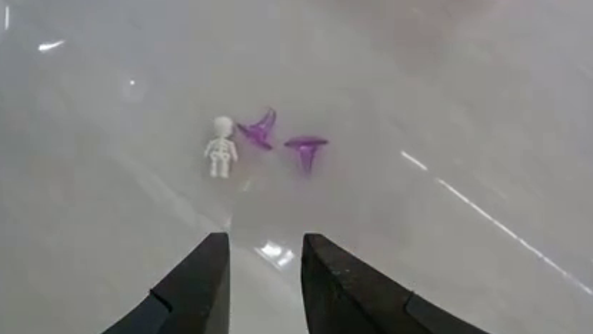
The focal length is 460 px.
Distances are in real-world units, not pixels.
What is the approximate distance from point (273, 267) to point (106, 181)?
114mm

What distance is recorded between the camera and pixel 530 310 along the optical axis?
26.3 cm

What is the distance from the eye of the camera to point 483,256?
0.868 ft

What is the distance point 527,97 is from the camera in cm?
26.7

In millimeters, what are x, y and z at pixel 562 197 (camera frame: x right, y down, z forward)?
(138, 17, 264)

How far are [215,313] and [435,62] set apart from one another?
23.0 centimetres

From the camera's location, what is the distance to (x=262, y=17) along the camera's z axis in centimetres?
27.4

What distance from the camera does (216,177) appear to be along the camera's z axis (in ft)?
0.889

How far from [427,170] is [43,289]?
9.48 inches

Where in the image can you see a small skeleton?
(222, 146)

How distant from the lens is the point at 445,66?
26.9 centimetres

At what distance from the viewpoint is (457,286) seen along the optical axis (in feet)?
0.867

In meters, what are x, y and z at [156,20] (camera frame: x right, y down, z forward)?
(-0.085, -0.088, 0.276)

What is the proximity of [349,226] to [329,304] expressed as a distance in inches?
7.08

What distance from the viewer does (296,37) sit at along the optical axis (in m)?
0.272
